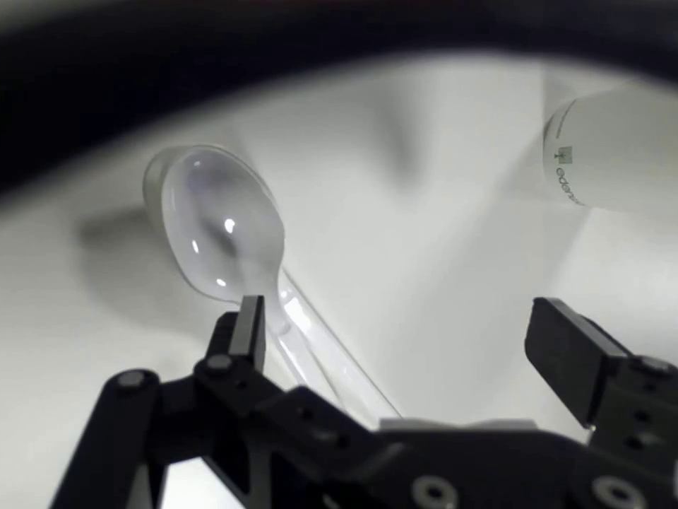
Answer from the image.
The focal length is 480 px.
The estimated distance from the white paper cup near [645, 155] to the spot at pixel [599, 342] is eleven centimetres.
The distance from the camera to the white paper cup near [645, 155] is twenty centimetres.
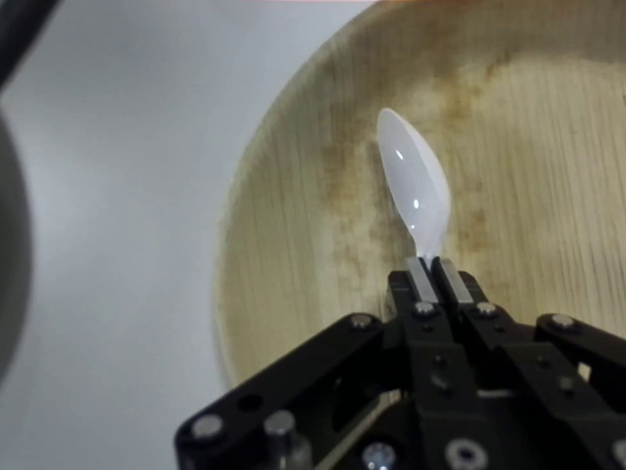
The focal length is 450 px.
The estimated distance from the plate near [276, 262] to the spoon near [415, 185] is seven centimetres.
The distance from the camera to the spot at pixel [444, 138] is eighteen centimetres.
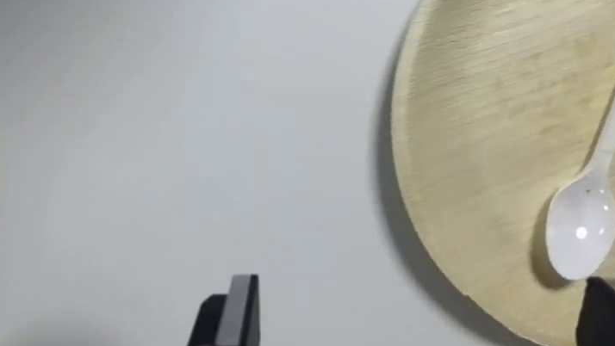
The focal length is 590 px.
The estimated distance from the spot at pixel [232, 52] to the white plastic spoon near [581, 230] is twenty-one centimetres.
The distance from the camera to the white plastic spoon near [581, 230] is thirty-two centimetres.
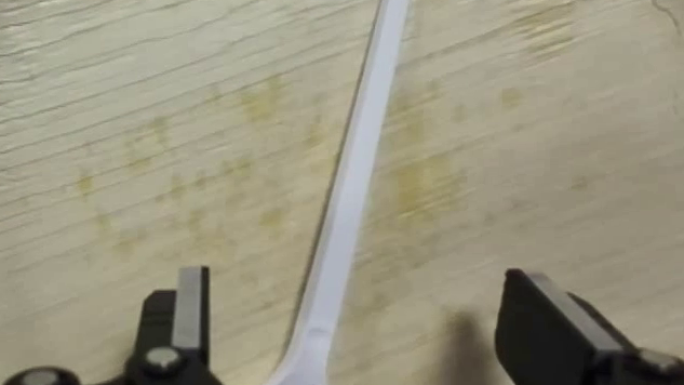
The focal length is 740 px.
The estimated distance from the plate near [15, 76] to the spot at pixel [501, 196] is twelve centimetres.
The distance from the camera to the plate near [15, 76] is seventeen centimetres.
